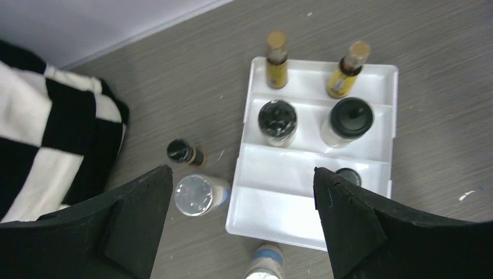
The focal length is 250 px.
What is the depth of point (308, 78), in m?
0.513
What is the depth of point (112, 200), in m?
0.090
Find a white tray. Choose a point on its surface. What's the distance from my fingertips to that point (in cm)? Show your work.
Where the fingertips would meet: pixel (242, 171), depth ≈ 14.9 cm
White tray: pixel (272, 214), depth ≈ 47.4 cm
Forward = object depth - fingertip depth = 47.4 - 14.9 = 32.5 cm
Right of the fingertips ≈ 5.3 cm
Down from the fingertips ≈ 12.1 cm
Distance = √(forward² + right² + down²) = √(32.5² + 5.3² + 12.1²) = 35.1 cm
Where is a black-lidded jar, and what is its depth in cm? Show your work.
Location: (278, 119)
Edges: (258, 123), (296, 123)
Span in the image = 296 - 258 = 38 px
Physical span ≈ 5.9 cm
Depth = focal length · physical span / span in the image = 250 · 5.9 / 38 = 38.8 cm
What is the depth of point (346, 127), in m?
0.378
